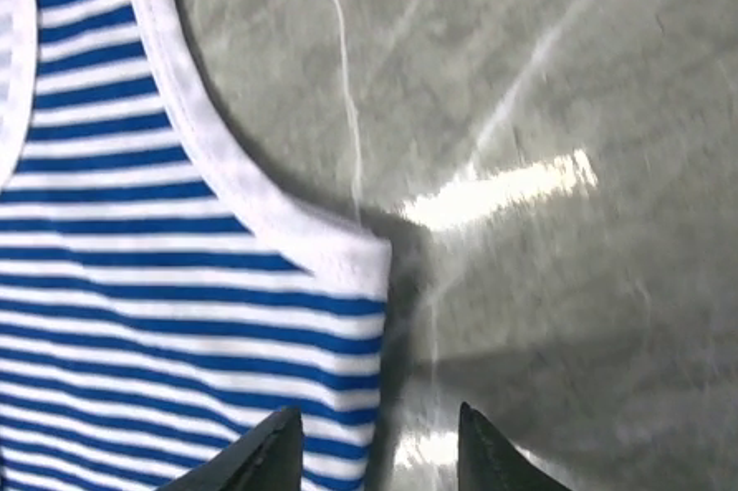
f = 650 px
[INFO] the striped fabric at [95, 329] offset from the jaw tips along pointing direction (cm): 6.0
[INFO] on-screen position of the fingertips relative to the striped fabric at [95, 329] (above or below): below
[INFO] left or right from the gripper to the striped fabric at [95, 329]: left
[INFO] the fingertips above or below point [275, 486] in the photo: above
